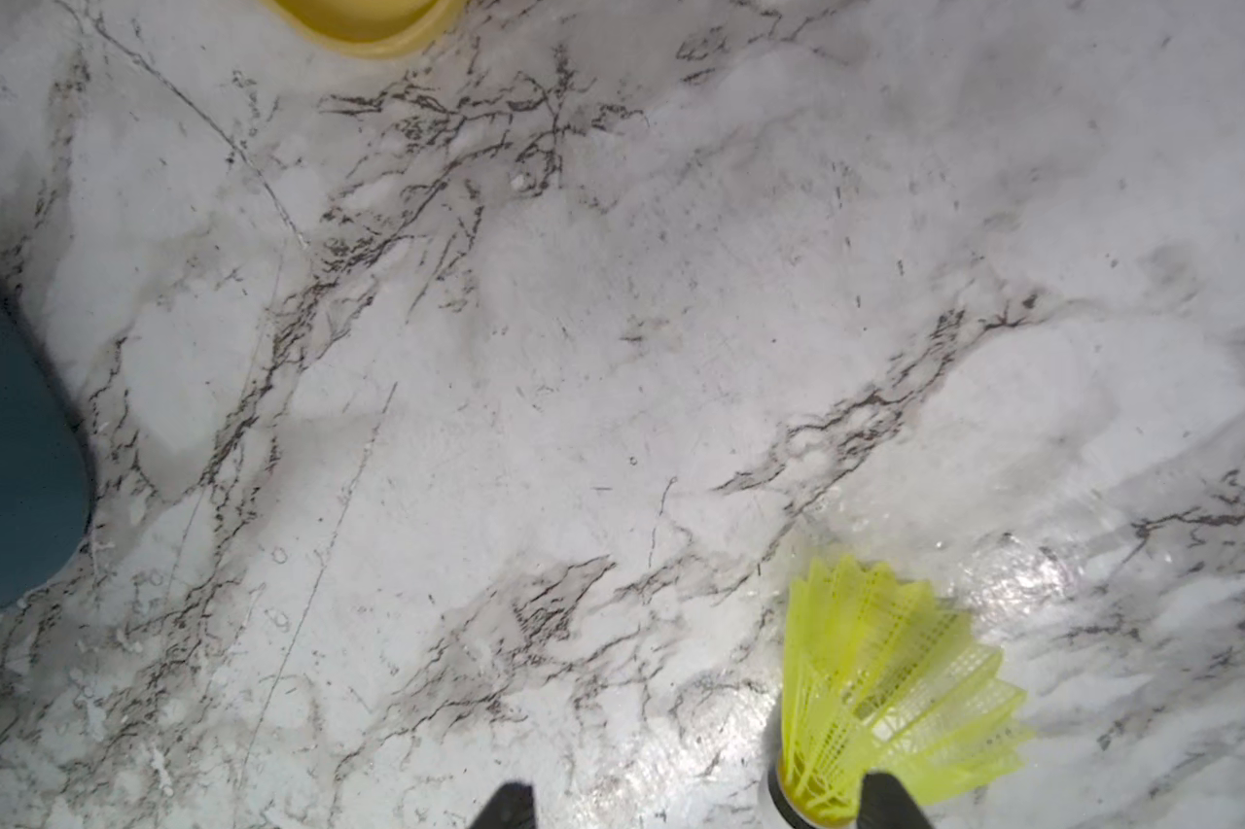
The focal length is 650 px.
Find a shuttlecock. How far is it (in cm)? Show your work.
Pixel: (894, 696)
Endpoints: (783, 692), (1025, 727)
Apparent span = √((1025 − 783)² + (727 − 692)²) = 245 px
Physical span ≈ 7.3 cm
Depth = focal length × physical span / apparent span = 650 × 7.3 / 245 = 19.4 cm
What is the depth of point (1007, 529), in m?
0.184
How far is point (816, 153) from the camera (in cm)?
17.6
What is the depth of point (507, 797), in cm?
9.0
